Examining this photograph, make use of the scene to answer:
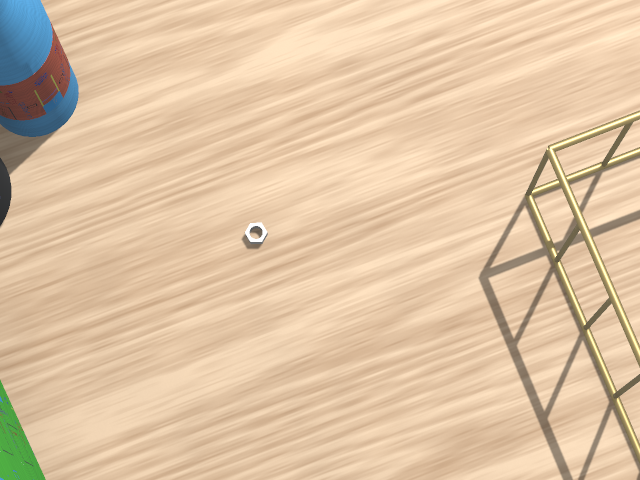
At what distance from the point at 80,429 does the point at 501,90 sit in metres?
0.353

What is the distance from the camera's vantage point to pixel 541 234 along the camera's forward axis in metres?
1.144

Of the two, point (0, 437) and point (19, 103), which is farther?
point (19, 103)

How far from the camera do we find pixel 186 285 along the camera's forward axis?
1142mm

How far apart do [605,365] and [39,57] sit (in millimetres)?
404

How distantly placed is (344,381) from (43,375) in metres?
0.193

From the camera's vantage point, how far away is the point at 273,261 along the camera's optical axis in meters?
1.145

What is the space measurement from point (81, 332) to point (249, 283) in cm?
11.3

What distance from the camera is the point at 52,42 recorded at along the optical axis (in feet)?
3.467

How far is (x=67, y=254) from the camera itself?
114.6cm

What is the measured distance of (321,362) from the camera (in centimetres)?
113.1

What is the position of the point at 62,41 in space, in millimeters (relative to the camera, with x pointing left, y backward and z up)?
(172, -1177, 133)

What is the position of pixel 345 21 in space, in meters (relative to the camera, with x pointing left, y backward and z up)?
(-0.017, -1.179, 0.146)

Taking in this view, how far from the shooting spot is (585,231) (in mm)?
1027

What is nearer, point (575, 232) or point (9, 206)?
point (575, 232)

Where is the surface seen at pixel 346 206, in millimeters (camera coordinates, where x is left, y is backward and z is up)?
(-17, -1152, 22)

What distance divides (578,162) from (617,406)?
0.163m

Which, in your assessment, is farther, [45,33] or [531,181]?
[531,181]

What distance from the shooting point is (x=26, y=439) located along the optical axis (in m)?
1.115

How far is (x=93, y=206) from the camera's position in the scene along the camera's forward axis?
115.3 centimetres

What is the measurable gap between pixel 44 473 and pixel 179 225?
0.181 meters
